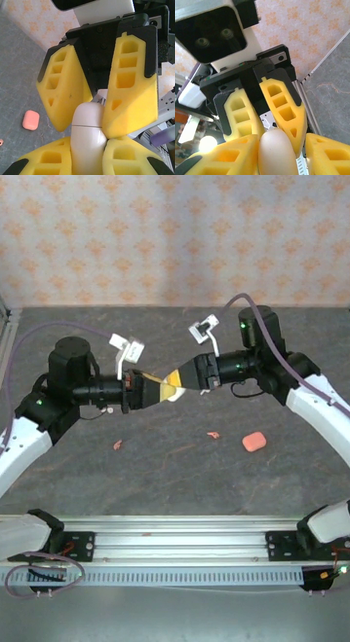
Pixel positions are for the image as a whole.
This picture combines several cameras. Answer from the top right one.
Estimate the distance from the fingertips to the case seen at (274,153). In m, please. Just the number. 0.017
